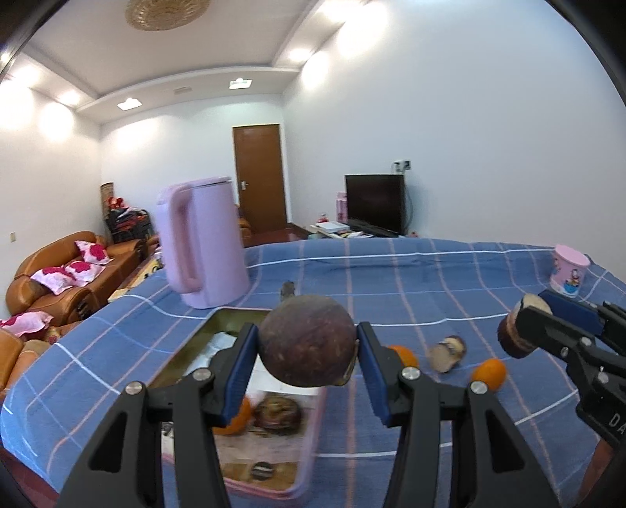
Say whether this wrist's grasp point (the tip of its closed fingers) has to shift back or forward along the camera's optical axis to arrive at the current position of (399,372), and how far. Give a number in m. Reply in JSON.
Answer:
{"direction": "back", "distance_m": 0.054}

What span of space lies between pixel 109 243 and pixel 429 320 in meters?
4.31

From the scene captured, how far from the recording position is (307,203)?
363.3 cm

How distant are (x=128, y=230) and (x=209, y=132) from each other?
2.19 metres

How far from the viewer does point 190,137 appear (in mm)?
3413

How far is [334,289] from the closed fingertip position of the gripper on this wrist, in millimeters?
284

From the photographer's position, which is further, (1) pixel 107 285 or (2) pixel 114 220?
(2) pixel 114 220

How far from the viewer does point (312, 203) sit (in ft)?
11.43

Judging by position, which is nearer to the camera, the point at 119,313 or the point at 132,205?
the point at 119,313

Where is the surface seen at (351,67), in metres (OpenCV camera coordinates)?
(0.455, -2.030, 1.759)

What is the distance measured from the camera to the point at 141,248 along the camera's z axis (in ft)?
9.15

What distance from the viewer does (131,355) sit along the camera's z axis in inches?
9.71

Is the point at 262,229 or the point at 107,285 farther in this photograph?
the point at 262,229

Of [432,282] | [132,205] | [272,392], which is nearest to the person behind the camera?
[272,392]

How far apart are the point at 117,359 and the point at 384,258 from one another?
472 millimetres

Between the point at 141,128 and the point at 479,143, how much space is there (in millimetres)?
4754

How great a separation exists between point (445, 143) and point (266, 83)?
11.449 feet

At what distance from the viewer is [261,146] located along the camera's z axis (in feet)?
13.03

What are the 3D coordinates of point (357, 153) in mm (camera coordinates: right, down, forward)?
(504, -1119, 2135)

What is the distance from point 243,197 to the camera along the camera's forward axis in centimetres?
413.1

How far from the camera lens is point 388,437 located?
15.1 cm

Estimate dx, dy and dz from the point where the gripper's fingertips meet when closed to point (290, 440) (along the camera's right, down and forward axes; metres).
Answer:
(-0.012, 0.108, 0.028)

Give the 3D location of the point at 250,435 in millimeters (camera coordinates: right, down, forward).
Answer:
(-48, 144, 163)

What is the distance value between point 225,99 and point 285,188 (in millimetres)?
2156

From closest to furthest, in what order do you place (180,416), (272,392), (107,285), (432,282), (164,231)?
(180,416)
(272,392)
(164,231)
(432,282)
(107,285)

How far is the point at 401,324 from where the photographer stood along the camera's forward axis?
29.9 centimetres

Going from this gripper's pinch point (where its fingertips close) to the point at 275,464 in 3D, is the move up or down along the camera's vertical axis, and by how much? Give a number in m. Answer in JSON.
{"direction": "down", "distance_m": 0.117}
